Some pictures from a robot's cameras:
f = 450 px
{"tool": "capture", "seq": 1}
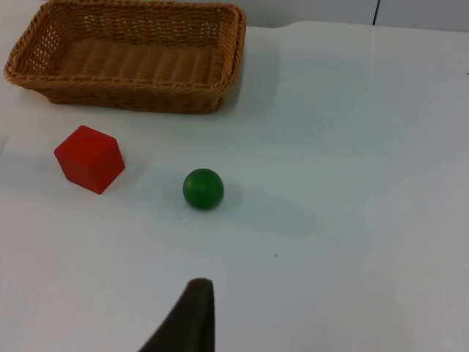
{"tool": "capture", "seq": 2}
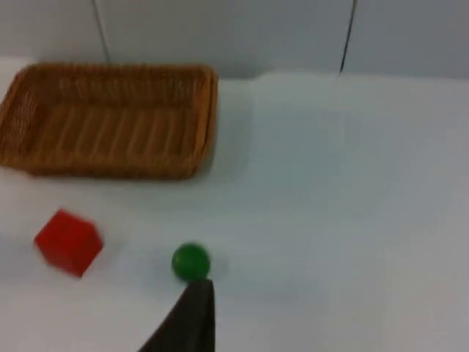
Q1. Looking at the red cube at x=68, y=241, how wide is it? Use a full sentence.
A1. For the red cube at x=68, y=241, the width is 67mm.

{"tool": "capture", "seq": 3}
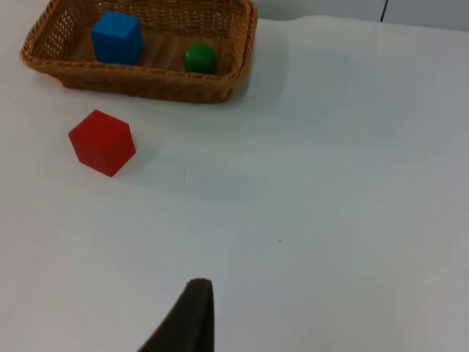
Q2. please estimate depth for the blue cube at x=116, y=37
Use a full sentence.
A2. Relative to the camera, the blue cube at x=116, y=37 sits at a depth of 592mm.

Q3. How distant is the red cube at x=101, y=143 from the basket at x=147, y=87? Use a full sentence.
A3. The vector from the basket at x=147, y=87 to the red cube at x=101, y=143 has a length of 131mm.

